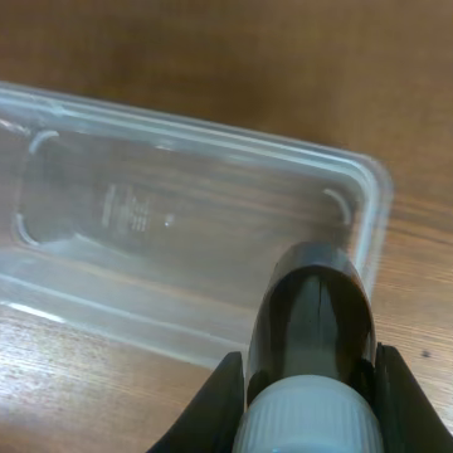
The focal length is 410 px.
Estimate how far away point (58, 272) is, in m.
0.358
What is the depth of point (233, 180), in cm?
33.1
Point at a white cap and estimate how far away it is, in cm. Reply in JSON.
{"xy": [308, 415], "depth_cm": 6.8}
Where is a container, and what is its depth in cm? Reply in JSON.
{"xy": [110, 215], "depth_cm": 34.9}
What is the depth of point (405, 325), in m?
0.310
